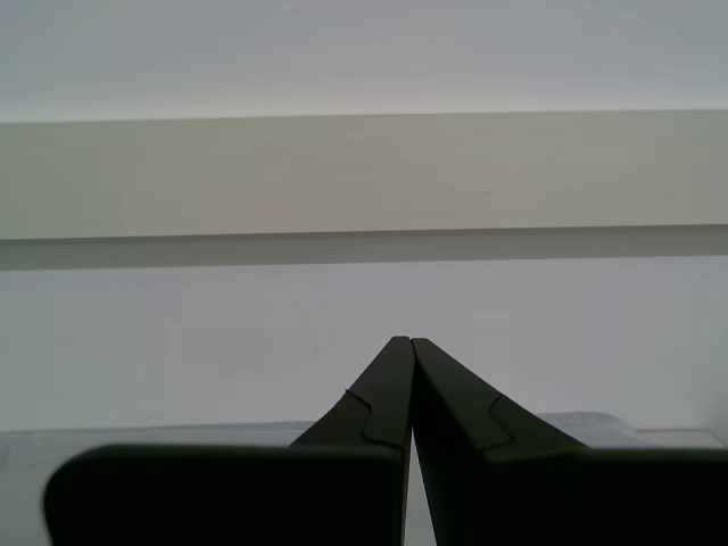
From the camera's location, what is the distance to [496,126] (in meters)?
0.41

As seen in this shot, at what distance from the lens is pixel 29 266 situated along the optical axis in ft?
1.69

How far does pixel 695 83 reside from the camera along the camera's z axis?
432 mm

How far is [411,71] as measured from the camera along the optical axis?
431 millimetres

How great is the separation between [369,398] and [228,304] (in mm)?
488

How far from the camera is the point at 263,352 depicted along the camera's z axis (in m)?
0.55

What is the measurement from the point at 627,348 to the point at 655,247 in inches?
5.11

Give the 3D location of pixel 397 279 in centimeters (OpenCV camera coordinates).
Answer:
(2.9, 0.5, 51.7)

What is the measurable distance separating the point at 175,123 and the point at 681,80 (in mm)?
493

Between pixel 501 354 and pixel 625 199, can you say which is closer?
pixel 625 199

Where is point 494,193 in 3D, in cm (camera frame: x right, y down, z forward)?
(12.0, -8.0, 43.5)

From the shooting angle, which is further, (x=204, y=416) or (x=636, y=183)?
(x=204, y=416)

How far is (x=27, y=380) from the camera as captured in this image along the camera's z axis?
0.57 m

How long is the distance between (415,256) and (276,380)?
0.24m

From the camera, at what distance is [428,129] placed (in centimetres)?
41.5

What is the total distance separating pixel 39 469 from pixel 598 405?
705mm

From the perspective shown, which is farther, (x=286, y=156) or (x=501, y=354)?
(x=501, y=354)

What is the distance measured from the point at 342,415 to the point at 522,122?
40.8 cm

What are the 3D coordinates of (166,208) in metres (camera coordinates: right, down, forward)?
(-0.208, -0.067, 0.445)

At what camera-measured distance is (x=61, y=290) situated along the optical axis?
1.719 ft

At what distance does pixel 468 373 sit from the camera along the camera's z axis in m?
0.09
